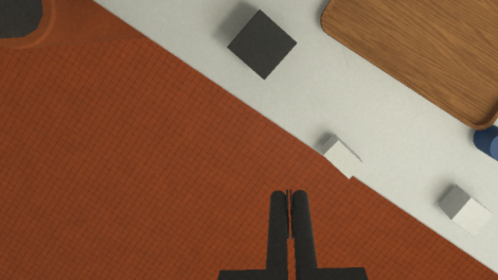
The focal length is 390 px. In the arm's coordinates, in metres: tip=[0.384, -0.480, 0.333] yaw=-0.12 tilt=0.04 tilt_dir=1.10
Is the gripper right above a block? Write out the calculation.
Block: pixel (262, 45)
Where the gripper would land: (281, 87)
Offset right in the image ≈ -0.017 m
Offset up in the image ≈ 0.051 m
Image right, in the arm's axes = (cos(yaw), sin(yaw)) = (cos(-0.12), sin(-0.12)) = (0.993, -0.120)
Image up, in the arm's axes = (-sin(yaw), cos(yaw)) = (0.120, 0.993)
Move = offset right × image right + offset up × image up = -0.017 × (0.993, -0.120) + 0.051 × (0.120, 0.993) = (-0.011, 0.053) m
Target = tip + move = (0.384, -0.480) + (-0.011, 0.053) = (0.373, -0.427) m
Length of the move = √((-0.011)² + 0.053²) = 0.054 m
Lined up (within 0.02 m)? 0.054 ≥ 0.02, so no
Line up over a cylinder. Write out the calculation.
Cylinder: pixel (497, 143)
Where the gripper would land: (281, 87)
Offset right in the image ≈ 0.226 m
Offset up in the image ≈ -0.064 m
Image right, in the arm's axes = (cos(yaw), sin(yaw)) = (cos(-0.12), sin(-0.12)) = (0.993, -0.120)
Image up, in the arm's axes = (-sin(yaw), cos(yaw)) = (0.120, 0.993)
Move = offset right × image right + offset up × image up = 0.226 × (0.993, -0.120) + (-0.064) × (0.120, 0.993) = (0.217, -0.091) m
Target = tip + move = (0.384, -0.480) + (0.217, -0.091) = (0.601, -0.571) m
Length of the move = √(0.217² + (-0.091)²) = 0.235 m
Lined up already (within 0.02 m)? 0.235 ≥ 0.02, so no
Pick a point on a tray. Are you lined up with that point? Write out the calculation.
Tray: pixel (439, 23)
Where the gripper would land: (281, 87)
Offset right in the image ≈ 0.175 m
Offset up in the image ≈ 0.063 m
Image right, in the arm's axes = (cos(yaw), sin(yaw)) = (cos(-0.12), sin(-0.12)) = (0.993, -0.120)
Image up, in the arm's axes = (-sin(yaw), cos(yaw)) = (0.120, 0.993)
Move = offset right × image right + offset up × image up = 0.175 × (0.993, -0.120) + 0.063 × (0.120, 0.993) = (0.181, 0.042) m
Target = tip + move = (0.384, -0.480) + (0.181, 0.042) = (0.565, -0.438) m
Length of the move = √(0.181² + 0.042²) = 0.186 m
Lined up (within 0.02 m)? 0.186 ≥ 0.02, so no
